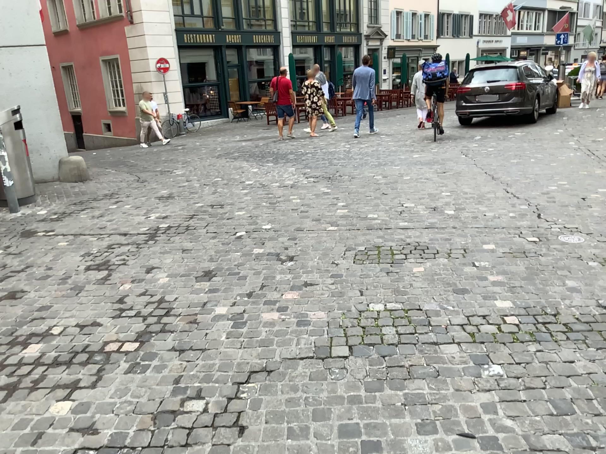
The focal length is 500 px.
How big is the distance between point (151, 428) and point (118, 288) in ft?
5.63

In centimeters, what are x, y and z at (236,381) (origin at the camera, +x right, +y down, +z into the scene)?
(-30, 77, 251)

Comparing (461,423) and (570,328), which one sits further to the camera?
(570,328)

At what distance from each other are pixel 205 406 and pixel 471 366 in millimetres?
1288

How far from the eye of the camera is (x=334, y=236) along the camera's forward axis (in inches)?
177

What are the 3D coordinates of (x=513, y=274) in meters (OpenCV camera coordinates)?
(1.48, 0.32, 3.45)

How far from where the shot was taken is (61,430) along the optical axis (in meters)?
2.27

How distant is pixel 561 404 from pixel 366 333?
1023 mm

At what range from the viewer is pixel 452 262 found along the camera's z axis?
3734 mm

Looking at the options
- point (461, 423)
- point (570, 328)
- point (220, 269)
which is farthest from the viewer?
point (220, 269)

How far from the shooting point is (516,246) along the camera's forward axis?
3980 millimetres

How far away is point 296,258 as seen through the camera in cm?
407

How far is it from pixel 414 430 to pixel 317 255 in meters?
2.13

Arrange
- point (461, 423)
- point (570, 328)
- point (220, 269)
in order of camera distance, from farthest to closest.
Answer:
1. point (220, 269)
2. point (570, 328)
3. point (461, 423)

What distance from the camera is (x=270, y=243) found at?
14.6 feet

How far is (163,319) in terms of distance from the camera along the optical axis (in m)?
3.21

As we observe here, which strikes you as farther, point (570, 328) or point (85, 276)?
point (85, 276)

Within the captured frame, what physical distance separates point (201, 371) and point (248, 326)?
487mm

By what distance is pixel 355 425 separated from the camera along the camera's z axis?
2119 mm

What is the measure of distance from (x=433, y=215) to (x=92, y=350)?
334 centimetres

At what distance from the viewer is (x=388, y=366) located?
252 centimetres

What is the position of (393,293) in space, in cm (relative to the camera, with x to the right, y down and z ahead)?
(63, 44, 332)
